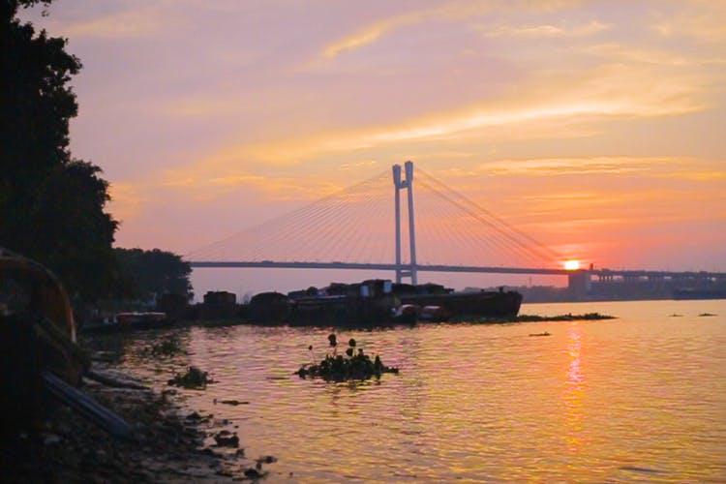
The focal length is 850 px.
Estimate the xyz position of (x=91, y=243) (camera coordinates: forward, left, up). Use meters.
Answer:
(48.97, 15.62, -0.08)

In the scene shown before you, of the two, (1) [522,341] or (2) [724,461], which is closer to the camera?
(2) [724,461]

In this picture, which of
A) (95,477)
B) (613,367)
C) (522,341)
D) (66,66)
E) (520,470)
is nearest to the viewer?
(95,477)

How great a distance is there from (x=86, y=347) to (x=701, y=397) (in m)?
32.9

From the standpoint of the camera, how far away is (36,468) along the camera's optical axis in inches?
504

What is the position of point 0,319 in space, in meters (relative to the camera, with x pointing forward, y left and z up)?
(14.14, 6.02, -1.29)

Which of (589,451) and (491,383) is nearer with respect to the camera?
(589,451)

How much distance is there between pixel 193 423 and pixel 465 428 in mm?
6793

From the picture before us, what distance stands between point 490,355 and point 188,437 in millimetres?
32088

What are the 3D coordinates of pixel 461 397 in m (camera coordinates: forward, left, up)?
(28.45, -3.28, -5.19)

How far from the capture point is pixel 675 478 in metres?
15.9

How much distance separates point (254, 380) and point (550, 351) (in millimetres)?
24939

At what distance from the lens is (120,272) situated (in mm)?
55500

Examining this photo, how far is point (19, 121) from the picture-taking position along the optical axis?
2844 cm

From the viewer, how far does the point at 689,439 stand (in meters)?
20.1

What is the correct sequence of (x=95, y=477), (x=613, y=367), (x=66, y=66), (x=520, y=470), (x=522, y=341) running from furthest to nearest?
(x=522, y=341) > (x=613, y=367) > (x=66, y=66) > (x=520, y=470) > (x=95, y=477)

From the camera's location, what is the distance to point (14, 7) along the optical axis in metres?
27.0

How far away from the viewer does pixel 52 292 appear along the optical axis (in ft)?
57.5

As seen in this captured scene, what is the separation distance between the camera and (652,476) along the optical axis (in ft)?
52.7

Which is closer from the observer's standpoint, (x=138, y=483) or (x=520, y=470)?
(x=138, y=483)

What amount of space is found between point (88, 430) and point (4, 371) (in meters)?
2.59

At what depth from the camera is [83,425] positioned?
1652cm

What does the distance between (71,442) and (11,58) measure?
1708cm
